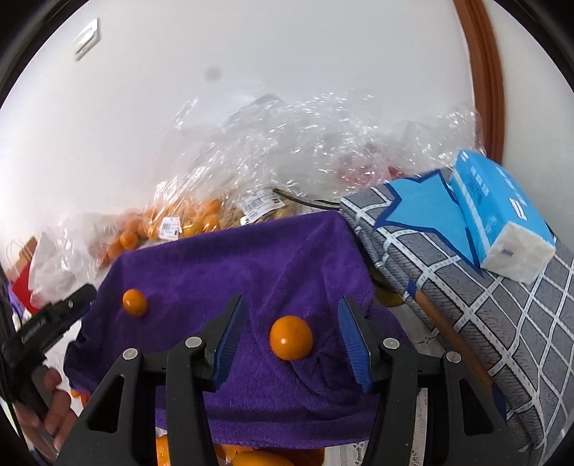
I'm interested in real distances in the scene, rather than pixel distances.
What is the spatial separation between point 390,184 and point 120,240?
45.4cm

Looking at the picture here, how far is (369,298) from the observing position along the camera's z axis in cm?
14.3

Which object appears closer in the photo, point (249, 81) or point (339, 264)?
point (339, 264)

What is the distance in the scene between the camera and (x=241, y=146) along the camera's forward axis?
1.062 feet

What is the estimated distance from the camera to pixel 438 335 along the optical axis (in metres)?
0.13

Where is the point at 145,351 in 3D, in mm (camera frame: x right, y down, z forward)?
(-149, 110, 171)

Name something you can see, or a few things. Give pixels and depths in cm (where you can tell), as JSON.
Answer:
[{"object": "grey checked cloth", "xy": [484, 322]}, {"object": "blue tissue pack", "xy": [502, 215]}, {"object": "purple towel", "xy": [222, 265], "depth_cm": 25.0}]

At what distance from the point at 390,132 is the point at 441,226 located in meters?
0.21

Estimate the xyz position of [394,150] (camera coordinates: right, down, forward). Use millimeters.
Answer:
(163, -148, 300)

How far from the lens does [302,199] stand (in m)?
0.28

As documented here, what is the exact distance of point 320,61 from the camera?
26.6cm

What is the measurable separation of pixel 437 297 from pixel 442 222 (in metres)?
0.10

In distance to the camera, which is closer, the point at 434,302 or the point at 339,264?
the point at 434,302

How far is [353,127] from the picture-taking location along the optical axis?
0.30m

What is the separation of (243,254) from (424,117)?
39.8cm

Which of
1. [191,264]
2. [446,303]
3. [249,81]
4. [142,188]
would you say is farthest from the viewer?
[142,188]

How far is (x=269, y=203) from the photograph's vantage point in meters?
0.29

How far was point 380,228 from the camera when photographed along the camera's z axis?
173 mm
